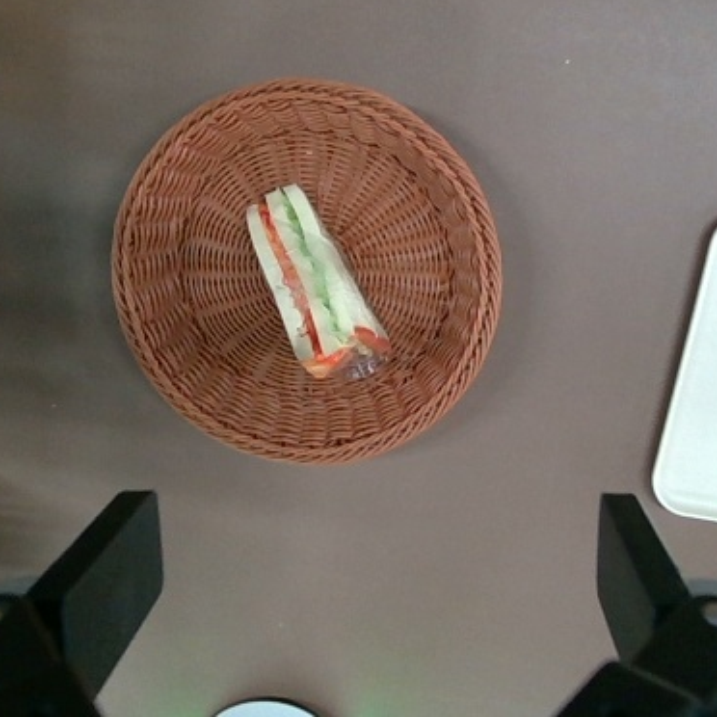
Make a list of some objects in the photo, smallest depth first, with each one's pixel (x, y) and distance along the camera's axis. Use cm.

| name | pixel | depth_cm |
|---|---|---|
| wrapped sandwich | [332, 330] | 50.1 |
| brown wicker basket | [413, 222] | 58.7 |

